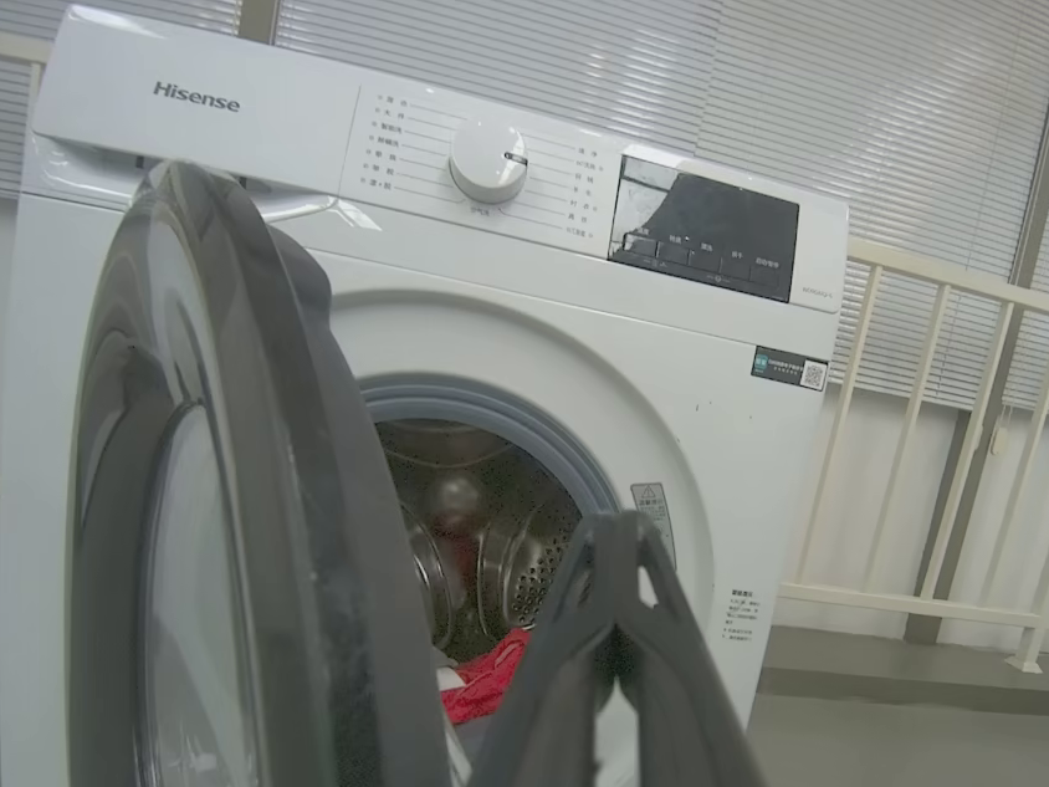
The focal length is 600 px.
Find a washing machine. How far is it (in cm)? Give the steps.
Position in the image: (307, 221)
Endpoints: (3, 441), (781, 553)
Apparent size = sqrt((781 - 3)^2 + (553 - 441)^2) = 786 px
Real size: about 56.3 cm
Distance from the camera = focal length * real size / apparent size = 600 * 56.3 / 786 = 43.0 cm
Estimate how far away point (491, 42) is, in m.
1.101
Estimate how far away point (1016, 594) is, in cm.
136.2
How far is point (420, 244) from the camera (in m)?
0.419
